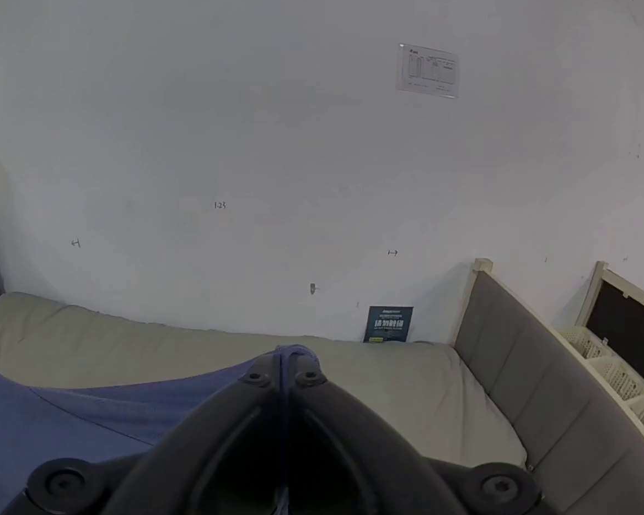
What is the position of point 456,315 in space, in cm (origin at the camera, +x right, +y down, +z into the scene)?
(55.4, 24.3, 121.0)

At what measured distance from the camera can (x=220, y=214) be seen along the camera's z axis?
101.4 centimetres

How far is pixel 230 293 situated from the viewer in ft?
3.672

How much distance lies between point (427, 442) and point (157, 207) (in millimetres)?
1113

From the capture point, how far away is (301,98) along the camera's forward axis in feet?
2.949

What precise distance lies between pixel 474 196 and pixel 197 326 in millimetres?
1162

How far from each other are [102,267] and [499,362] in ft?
4.775

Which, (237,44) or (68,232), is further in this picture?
(68,232)

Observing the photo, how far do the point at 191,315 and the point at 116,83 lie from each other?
92.3 cm

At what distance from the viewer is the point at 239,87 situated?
0.871 metres

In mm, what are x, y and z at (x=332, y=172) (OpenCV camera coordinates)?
(36, -276, 988)

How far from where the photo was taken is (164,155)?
928 millimetres

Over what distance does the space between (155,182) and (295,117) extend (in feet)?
1.748

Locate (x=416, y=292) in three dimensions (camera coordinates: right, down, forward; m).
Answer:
(0.358, 0.135, 1.161)

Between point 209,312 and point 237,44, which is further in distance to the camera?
point 209,312

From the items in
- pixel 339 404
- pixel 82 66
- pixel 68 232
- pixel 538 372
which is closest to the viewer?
pixel 339 404

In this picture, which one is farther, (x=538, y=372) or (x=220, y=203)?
(x=220, y=203)

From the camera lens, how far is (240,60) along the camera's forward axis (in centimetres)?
83.9

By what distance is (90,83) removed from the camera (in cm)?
80.4

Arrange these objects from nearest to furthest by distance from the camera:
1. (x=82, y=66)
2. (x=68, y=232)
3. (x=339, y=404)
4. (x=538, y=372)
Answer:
1. (x=339, y=404)
2. (x=538, y=372)
3. (x=82, y=66)
4. (x=68, y=232)

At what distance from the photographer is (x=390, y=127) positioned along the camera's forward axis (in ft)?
3.108

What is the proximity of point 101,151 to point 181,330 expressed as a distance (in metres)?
0.736

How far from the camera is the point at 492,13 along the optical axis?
31.73 inches
